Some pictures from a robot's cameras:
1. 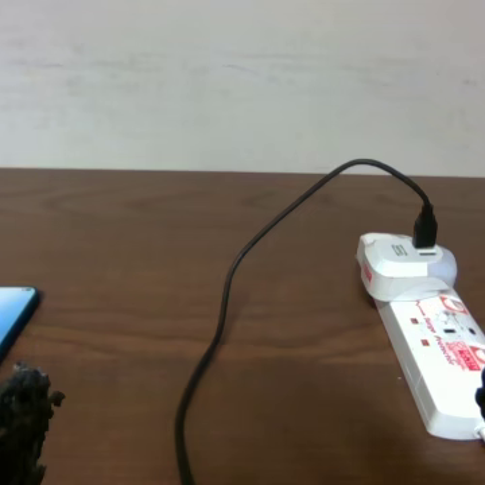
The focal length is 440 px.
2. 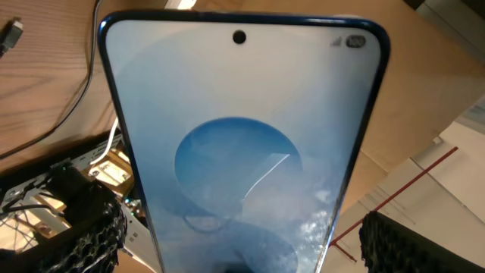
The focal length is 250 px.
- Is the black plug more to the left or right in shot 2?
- Left.
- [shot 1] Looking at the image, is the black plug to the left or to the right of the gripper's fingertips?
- Right.
